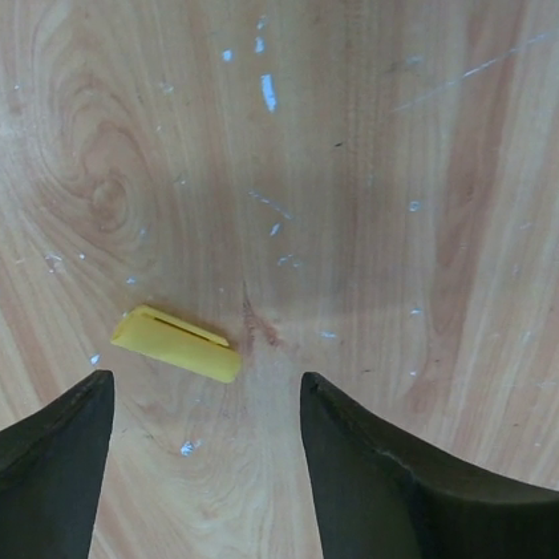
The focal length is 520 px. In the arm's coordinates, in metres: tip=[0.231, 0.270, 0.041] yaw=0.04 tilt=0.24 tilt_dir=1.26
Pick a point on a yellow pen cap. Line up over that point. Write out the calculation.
Yellow pen cap: at (150, 332)
Where the gripper would land: (184, 343)
Gap right in the picture ≈ -0.010 m
Gap up in the picture ≈ 0.005 m
Picture right, in the arm's axes = (cos(yaw), sin(yaw)) = (cos(0.04), sin(0.04)) = (0.999, 0.040)
Picture up, in the arm's axes = (-sin(yaw), cos(yaw)) = (-0.040, 0.999)
Move = gap right × picture right + gap up × picture up = -0.010 × (0.999, 0.040) + 0.005 × (-0.040, 0.999) = (-0.010, 0.005) m
New position = tip + move = (0.231, 0.270) + (-0.010, 0.005) = (0.221, 0.275) m
Distance to move = √((-0.010)² + 0.005²) = 0.011 m
Lined up before moving (within 0.02 m)? 0.011 < 0.02, so yes
